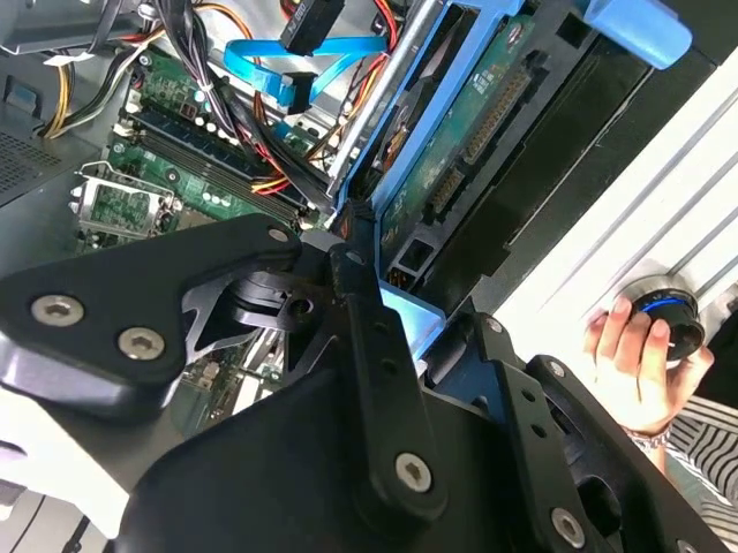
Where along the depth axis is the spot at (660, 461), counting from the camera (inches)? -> About 18.5 inches
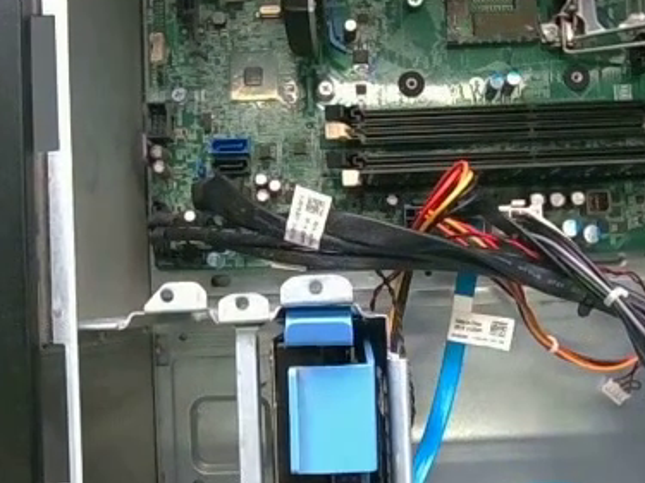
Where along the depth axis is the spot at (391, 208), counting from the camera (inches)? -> About 12.0 inches
